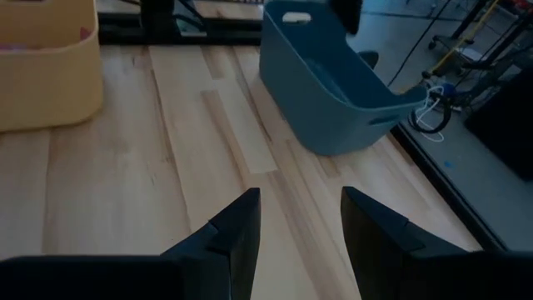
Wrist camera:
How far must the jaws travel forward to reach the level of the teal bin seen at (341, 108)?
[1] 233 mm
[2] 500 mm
[1] 233 mm
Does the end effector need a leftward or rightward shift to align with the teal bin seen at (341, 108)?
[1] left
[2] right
[2] right
